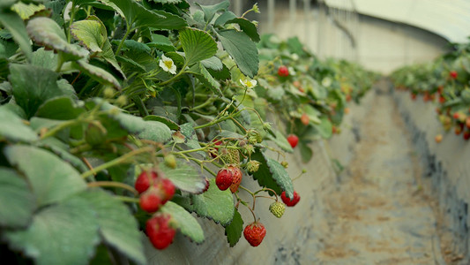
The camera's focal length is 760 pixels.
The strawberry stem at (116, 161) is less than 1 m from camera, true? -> Yes
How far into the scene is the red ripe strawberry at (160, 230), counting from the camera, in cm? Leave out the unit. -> 72.4
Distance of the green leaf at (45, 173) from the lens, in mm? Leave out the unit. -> 662
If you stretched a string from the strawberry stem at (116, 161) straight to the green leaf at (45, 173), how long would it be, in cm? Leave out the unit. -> 8.6
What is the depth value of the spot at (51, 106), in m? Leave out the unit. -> 0.773
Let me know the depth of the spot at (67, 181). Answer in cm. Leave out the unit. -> 66.5
